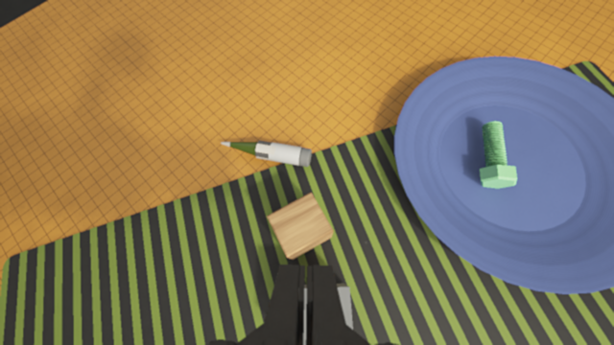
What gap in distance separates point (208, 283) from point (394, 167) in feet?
0.66

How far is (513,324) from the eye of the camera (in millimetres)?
201

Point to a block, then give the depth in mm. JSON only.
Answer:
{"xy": [300, 226], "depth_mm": 192}

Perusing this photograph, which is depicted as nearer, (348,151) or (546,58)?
(348,151)

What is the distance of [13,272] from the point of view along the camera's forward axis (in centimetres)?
23.6

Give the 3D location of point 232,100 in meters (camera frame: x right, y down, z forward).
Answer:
(-0.085, -0.083, 0.292)

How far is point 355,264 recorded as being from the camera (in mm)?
222

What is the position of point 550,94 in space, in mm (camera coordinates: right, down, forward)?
(243, -78, 256)

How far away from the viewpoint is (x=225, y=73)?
307 mm

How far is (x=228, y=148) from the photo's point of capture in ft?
0.89

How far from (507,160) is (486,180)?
4.5 centimetres

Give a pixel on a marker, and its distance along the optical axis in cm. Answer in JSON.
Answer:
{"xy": [274, 151], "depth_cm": 24.5}

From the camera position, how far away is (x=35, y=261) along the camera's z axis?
23.8 centimetres

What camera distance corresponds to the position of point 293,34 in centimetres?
32.3

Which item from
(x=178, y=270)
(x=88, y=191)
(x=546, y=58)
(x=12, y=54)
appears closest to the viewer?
(x=178, y=270)

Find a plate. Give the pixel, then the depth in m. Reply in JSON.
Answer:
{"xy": [547, 154], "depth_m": 0.243}

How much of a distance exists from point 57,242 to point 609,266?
0.47 m

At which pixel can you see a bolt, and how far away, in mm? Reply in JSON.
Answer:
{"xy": [496, 158], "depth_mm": 226}

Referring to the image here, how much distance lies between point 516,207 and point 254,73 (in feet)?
0.98

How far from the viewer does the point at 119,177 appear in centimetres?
26.6

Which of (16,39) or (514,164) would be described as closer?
(514,164)
